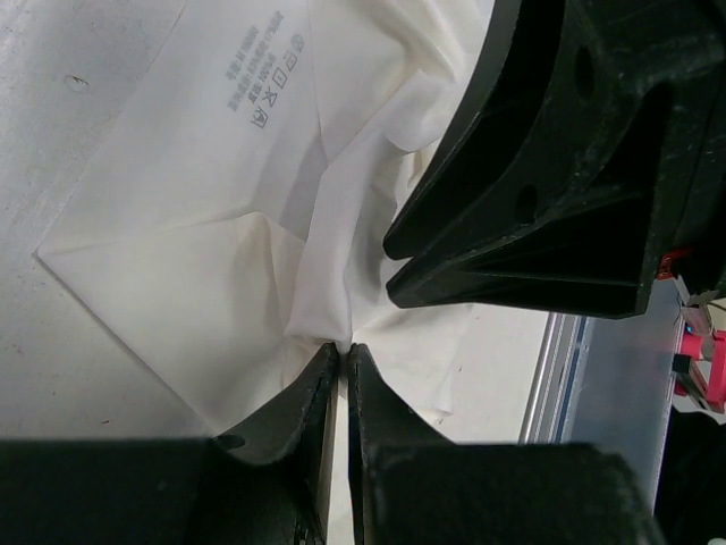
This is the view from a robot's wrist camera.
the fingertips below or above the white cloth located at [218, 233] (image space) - below
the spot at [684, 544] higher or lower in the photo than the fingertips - lower
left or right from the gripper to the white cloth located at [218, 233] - left
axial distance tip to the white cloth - 0.9 inches
